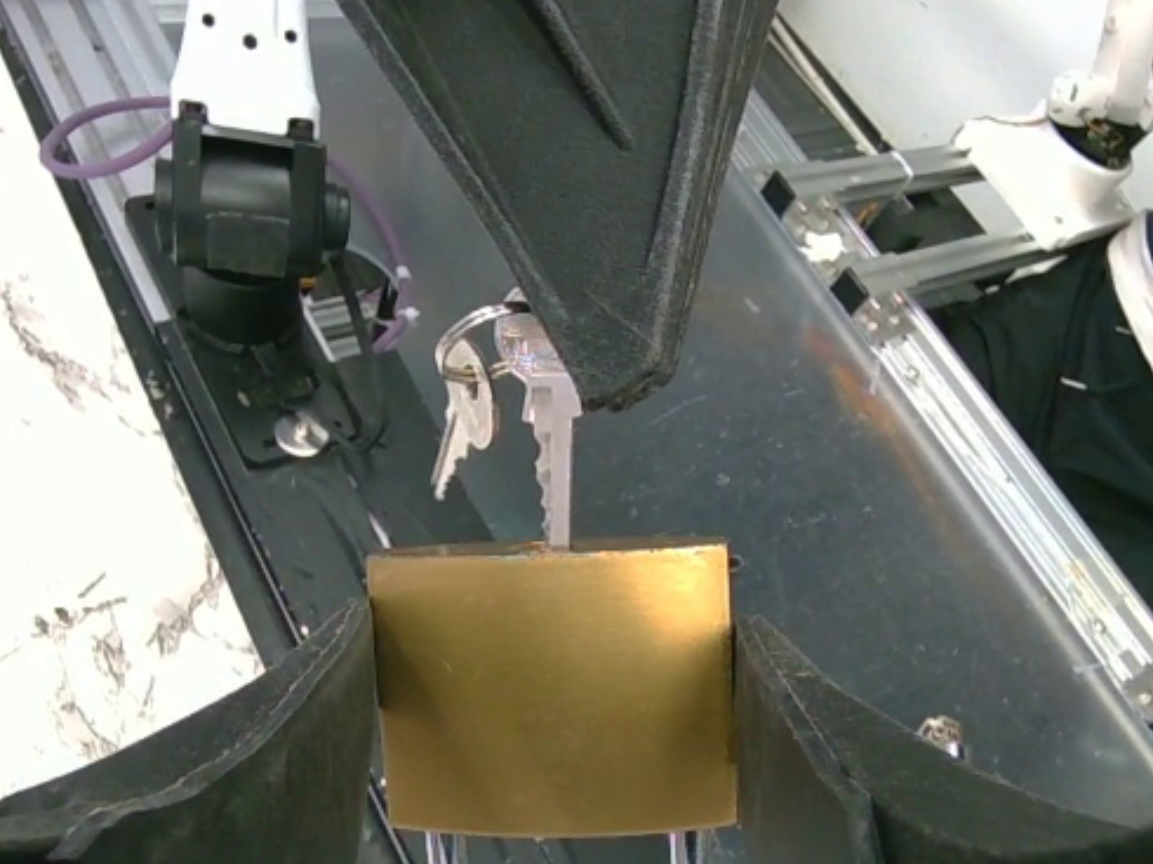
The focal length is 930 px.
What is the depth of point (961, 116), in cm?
224.2
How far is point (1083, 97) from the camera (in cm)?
82.9
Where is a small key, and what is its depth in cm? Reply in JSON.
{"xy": [471, 406], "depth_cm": 14.9}
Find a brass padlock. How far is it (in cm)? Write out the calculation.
Position in the image: (551, 679)
Endpoints: (548, 548), (556, 835)
Apparent span = √((556 − 548)² + (835 − 548)²) = 287 px
Real span ≈ 4.4 cm
Distance = focal length × real span ÷ apparent span = 930 × 4.4 ÷ 287 = 14.3 cm
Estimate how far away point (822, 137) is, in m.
2.421
